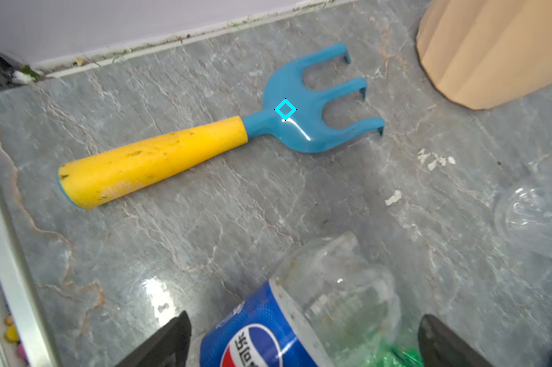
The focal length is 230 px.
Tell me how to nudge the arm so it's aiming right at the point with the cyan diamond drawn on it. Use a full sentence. Pointing the fingers straight at the point with the cyan diamond drawn on it calls for a shift of 0.2 inches left and 2.7 inches up.
